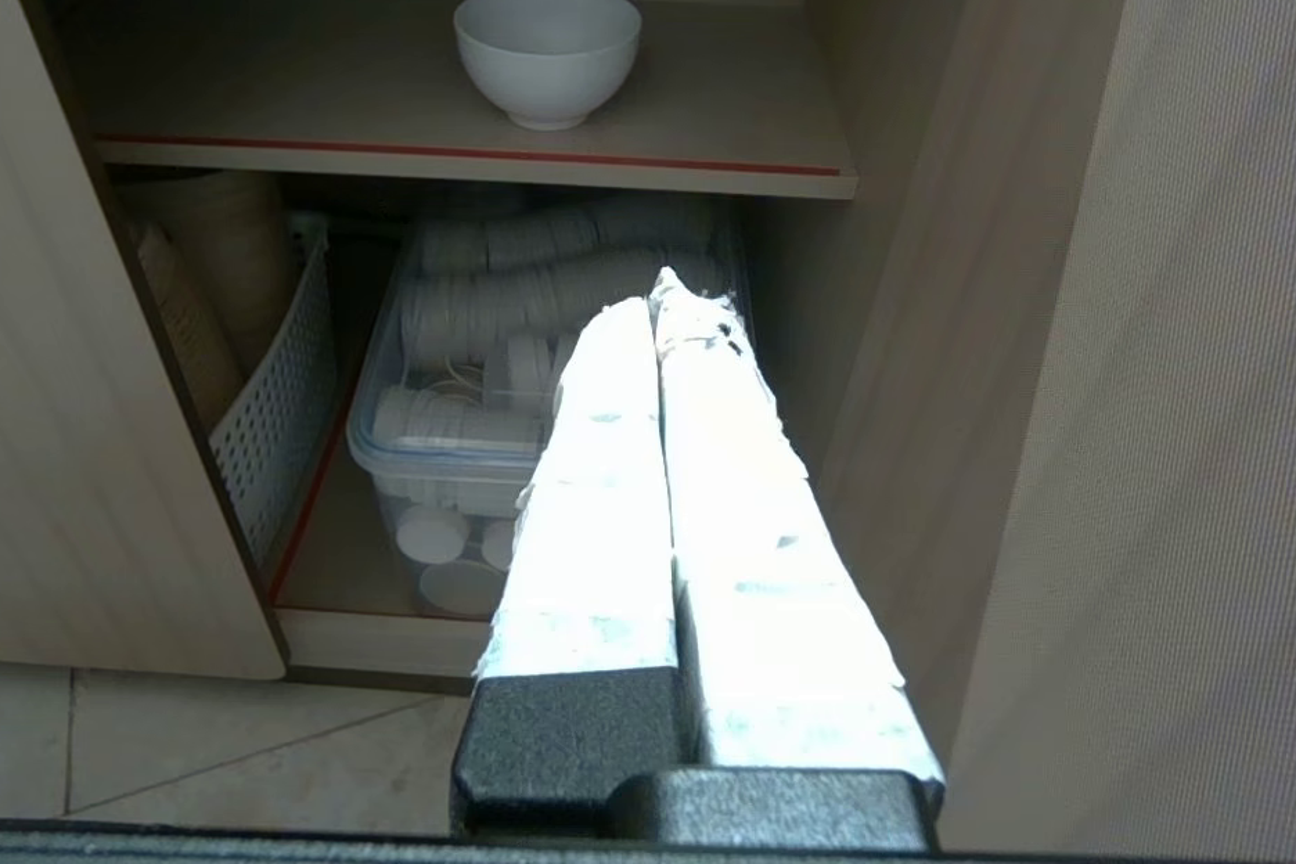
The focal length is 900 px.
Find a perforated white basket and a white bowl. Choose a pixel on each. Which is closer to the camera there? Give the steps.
Perforated white basket: at (279, 416), depth ≈ 78.7 cm
White bowl: at (555, 24), depth ≈ 59.8 cm
Depths: 59.8 < 78.7
Closer to the camera: white bowl
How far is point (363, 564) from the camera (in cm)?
79.3
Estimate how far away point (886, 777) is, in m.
0.064
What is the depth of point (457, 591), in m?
0.741
